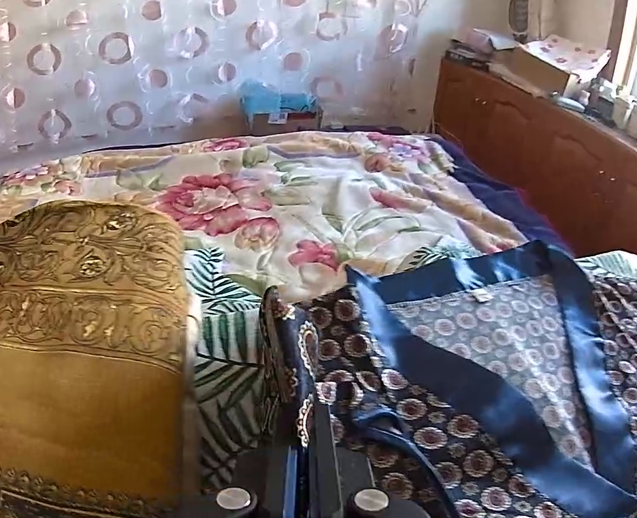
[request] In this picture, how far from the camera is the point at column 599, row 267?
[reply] 1.2 feet
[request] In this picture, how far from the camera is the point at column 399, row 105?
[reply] 6.3 feet
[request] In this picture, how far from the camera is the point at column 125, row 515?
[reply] 0.4 feet
